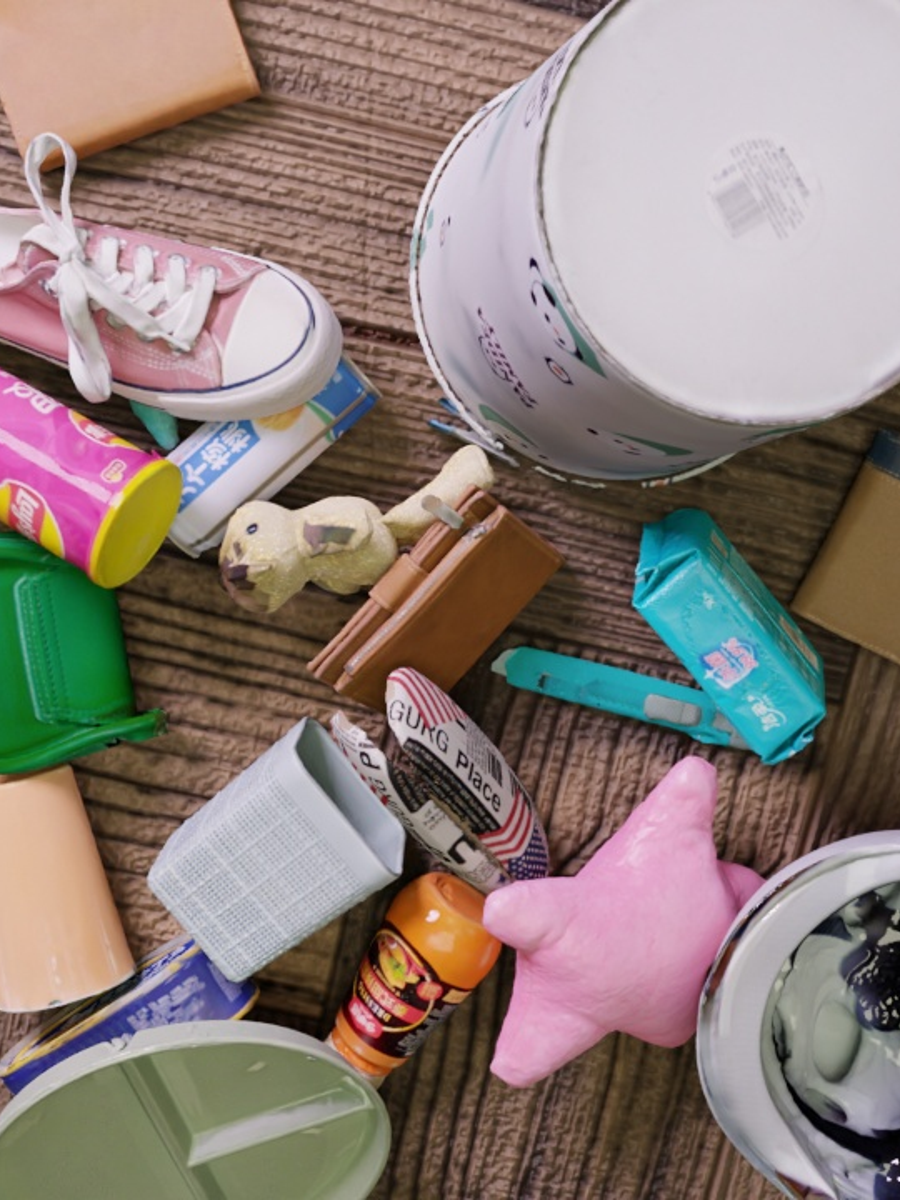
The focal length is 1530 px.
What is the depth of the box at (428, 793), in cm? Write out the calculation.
Endpoints: (386, 677), (537, 878)
Real size ≈ 13.4 cm
Apparent size = √((537 - 386)² + (878 - 677)²) = 251 px
Depth = focal length · real size / apparent size = 1530 · 13.4 / 251 = 81.7 cm
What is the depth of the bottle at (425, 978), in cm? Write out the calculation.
Endpoints: (481, 893), (336, 1051)
Real size ≈ 12.1 cm
Apparent size = √((481 - 336)² + (1051 - 893)²) = 214 px
Depth = focal length · real size / apparent size = 1530 · 12.1 / 214 = 86.5 cm
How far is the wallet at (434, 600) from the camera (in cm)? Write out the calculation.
Endpoints: (517, 517), (358, 704)
Real size ≈ 13.0 cm
Apparent size = √((517 - 358)² + (704 - 517)²) = 245 px
Depth = focal length · real size / apparent size = 1530 · 13.0 / 245 = 81.2 cm
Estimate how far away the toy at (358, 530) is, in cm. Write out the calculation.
Endpoints: (218, 556), (494, 483)
Real size ≈ 15.2 cm
Apparent size = √((494 - 218)² + (556 - 483)²) = 285 px
Depth = focal length · real size / apparent size = 1530 · 15.2 / 285 = 81.6 cm
